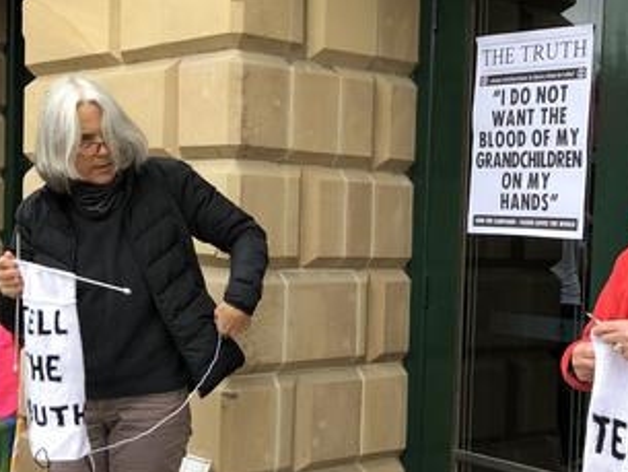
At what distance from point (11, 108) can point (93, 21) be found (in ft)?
8.97

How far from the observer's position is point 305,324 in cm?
415

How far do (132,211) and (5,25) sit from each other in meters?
4.10

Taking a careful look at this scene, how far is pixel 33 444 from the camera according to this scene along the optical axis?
3.36 metres

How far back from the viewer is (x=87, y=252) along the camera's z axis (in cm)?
338

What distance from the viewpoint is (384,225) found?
4.40 m

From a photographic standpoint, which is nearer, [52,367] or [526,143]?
[52,367]

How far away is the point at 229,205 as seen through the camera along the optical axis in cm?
352

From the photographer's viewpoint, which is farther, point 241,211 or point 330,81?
point 330,81

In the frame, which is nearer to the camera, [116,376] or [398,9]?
[116,376]

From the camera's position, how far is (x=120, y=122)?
10.9 feet

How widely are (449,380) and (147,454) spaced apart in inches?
57.4

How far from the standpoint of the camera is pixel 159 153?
168 inches

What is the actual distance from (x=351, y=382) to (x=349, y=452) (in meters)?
0.27

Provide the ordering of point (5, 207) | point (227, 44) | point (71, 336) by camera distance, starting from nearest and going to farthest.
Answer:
point (71, 336) < point (227, 44) < point (5, 207)

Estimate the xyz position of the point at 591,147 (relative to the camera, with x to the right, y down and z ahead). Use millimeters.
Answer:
(955, -304, 3919)

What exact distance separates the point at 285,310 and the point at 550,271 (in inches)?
37.7

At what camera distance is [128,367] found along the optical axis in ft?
11.0

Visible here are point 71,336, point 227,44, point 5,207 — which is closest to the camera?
point 71,336

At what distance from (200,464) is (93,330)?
33.6 inches

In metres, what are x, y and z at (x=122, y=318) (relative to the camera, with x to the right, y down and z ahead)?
(-0.56, 0.24, 3.35)

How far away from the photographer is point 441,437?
4437mm

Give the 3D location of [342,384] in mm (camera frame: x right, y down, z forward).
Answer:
(109, 556, 4290)
